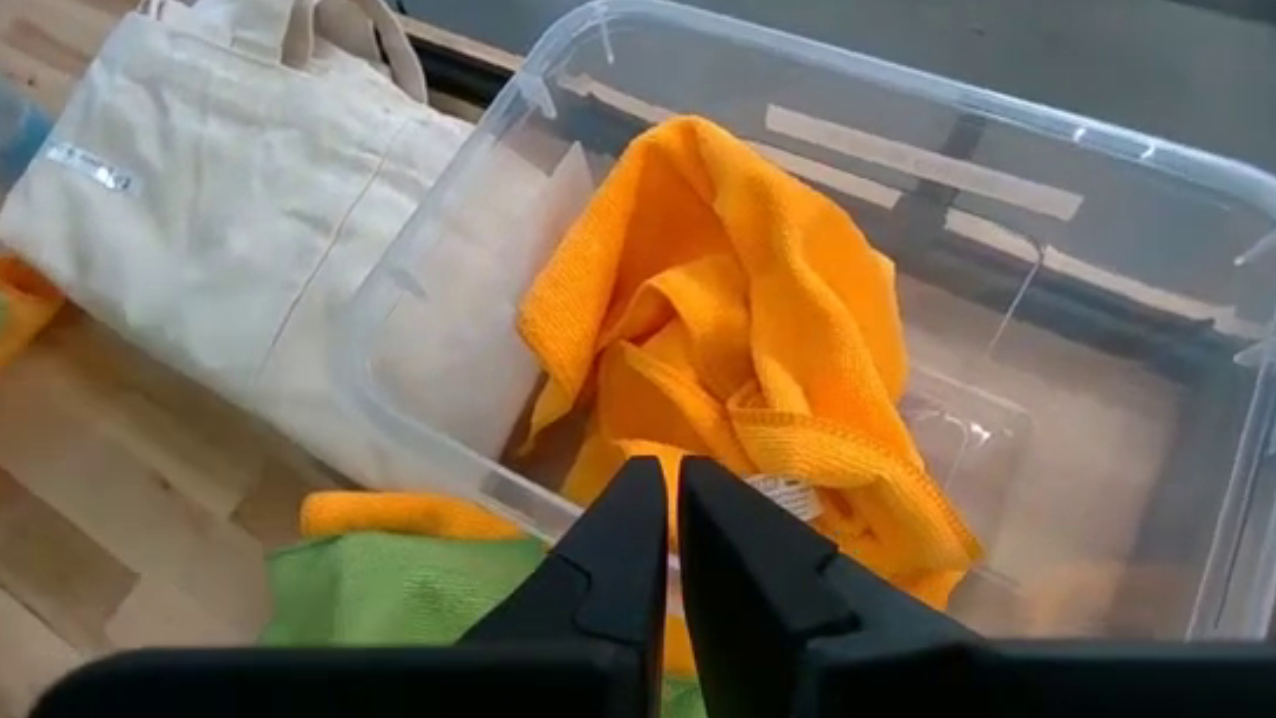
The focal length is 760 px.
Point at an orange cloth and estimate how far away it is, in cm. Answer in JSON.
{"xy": [709, 313], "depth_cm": 28.2}
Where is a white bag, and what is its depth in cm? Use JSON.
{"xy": [240, 165], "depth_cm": 41.6}
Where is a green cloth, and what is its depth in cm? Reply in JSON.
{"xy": [385, 590], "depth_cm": 28.0}
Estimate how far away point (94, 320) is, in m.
0.448
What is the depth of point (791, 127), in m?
0.285
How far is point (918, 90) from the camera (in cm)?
25.3
